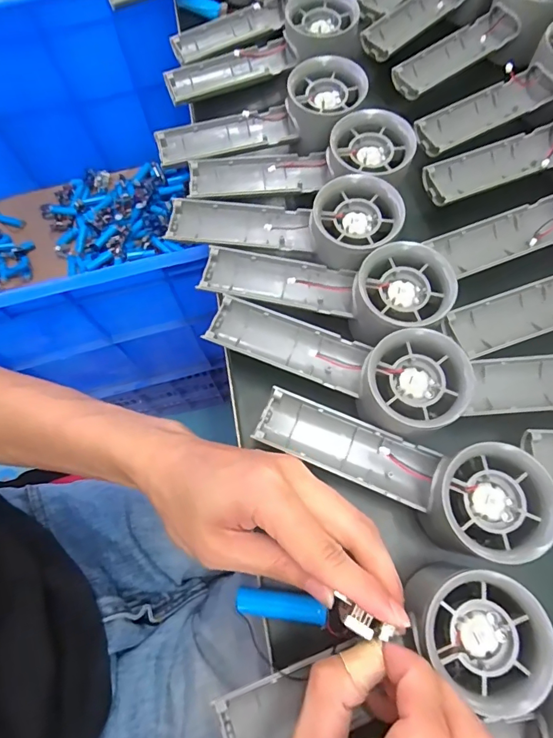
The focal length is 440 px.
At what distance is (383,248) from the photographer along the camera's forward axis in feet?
0.884

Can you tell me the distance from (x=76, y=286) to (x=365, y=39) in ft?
1.143

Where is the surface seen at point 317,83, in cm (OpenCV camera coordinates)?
(3.0, -21.3, 32.6)

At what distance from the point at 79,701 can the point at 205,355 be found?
19.05 inches

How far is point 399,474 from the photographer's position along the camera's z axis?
10.22 inches

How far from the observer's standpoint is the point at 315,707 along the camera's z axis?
0.181 metres

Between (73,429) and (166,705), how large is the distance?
0.785ft

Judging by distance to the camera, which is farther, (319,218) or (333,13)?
(333,13)

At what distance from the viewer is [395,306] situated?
26.7 cm

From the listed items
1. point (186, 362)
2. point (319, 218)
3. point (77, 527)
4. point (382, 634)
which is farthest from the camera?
point (186, 362)

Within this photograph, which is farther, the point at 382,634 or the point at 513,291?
the point at 513,291

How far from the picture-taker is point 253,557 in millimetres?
212

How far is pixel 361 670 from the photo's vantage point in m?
0.186

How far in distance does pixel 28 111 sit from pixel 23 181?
0.145 metres

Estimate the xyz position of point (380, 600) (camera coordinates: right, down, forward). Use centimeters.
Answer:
(4.6, 10.3, 19.4)

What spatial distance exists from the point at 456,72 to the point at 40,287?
0.425 metres

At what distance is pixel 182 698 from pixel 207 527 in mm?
228

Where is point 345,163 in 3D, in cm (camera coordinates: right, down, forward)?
(4.8, -14.2, 30.3)

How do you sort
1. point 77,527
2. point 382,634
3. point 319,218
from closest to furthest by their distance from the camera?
point 382,634, point 319,218, point 77,527

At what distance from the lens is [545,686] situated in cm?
19.1

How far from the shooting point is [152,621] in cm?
38.6

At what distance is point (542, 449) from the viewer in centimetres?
25.5

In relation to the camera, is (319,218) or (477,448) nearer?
(477,448)
